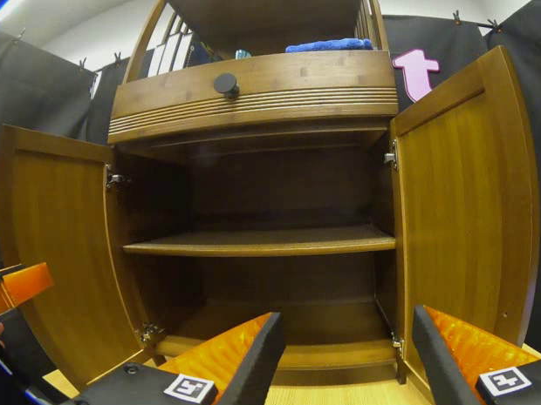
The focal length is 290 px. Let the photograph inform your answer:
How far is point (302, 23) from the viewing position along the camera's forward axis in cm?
73.0

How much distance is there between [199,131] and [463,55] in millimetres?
1176

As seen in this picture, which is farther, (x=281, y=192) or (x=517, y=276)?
(x=281, y=192)

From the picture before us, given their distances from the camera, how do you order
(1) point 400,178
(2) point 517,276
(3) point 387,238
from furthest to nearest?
1. (3) point 387,238
2. (1) point 400,178
3. (2) point 517,276

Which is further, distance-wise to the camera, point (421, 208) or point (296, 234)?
point (296, 234)

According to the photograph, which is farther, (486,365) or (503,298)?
(503,298)

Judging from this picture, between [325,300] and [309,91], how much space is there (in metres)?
0.72

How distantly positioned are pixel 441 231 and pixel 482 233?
0.09 m

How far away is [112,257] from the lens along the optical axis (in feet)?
1.57

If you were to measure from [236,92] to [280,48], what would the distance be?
1.751ft

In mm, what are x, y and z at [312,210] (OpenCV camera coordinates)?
(126, 27, 824)

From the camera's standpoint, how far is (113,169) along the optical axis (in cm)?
49.8

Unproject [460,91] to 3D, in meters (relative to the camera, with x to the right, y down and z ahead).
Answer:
(0.179, -0.126, 0.205)

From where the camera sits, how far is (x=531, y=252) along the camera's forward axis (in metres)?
0.13

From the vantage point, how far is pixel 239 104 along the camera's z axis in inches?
17.39

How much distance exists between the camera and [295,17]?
27.63 inches

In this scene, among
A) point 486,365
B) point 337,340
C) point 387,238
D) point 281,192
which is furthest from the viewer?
point 281,192

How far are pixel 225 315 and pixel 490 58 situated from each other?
0.89 metres

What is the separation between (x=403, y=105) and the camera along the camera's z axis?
0.90 metres

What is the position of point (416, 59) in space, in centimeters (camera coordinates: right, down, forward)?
(55.8, -67.4, 87.8)

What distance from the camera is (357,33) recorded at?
717 millimetres

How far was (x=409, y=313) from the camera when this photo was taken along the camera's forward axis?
1.315 feet

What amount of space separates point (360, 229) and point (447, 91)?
482 mm
